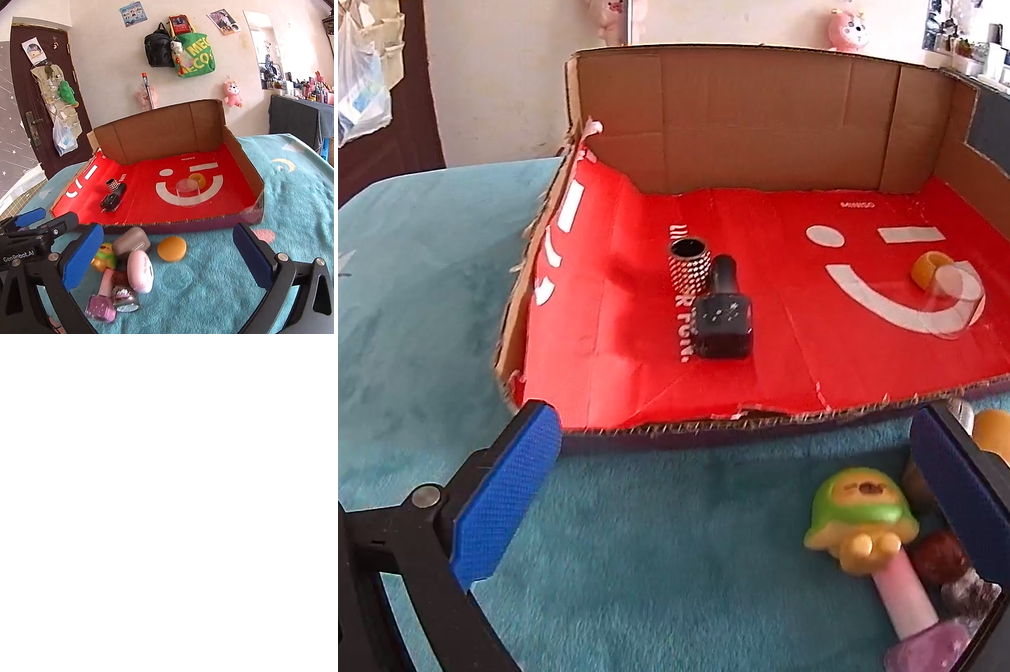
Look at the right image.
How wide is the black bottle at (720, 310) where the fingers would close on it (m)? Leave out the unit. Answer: 0.032
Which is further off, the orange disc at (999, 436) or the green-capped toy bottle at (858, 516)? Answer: orange disc
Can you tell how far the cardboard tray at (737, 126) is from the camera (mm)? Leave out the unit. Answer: 353
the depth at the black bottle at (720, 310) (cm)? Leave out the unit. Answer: 23.6
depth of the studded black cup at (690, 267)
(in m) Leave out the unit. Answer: 0.262
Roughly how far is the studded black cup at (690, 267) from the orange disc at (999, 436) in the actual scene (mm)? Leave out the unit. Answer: 205
